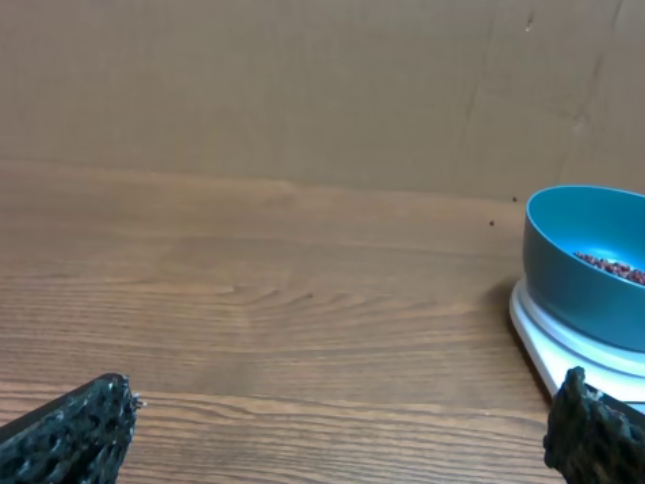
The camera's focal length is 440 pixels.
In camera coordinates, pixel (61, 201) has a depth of 51.9 centimetres.
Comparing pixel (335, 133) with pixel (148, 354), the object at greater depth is pixel (335, 133).
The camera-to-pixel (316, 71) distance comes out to 54.1 centimetres.
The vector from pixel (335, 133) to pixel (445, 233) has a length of 19.6 centimetres.
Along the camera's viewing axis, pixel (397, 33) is 51.4 centimetres out.
